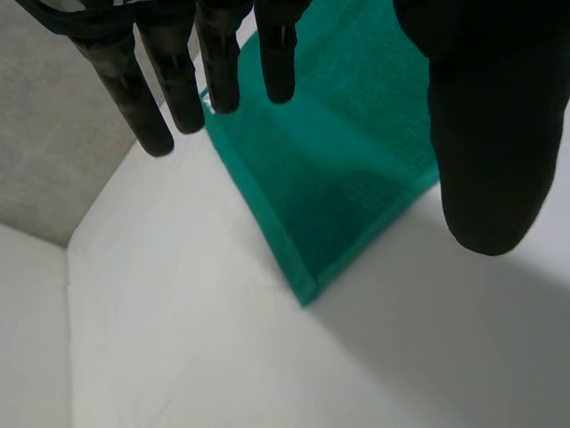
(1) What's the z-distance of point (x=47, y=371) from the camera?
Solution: Around 39.1 centimeters
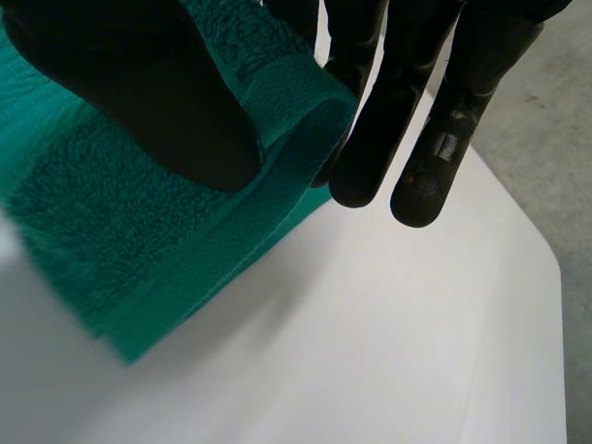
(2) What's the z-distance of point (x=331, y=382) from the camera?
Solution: Around 20.9 centimeters
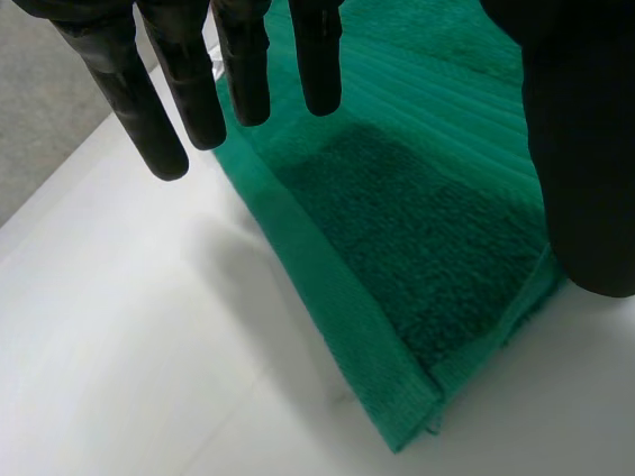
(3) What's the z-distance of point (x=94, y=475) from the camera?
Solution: Around 17.2 centimeters
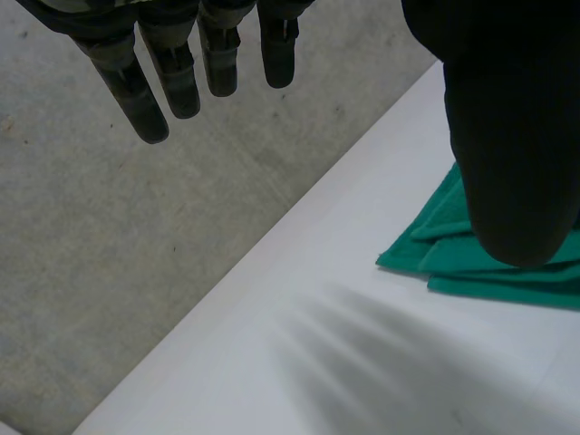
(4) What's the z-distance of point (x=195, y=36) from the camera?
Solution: Around 62.2 centimeters
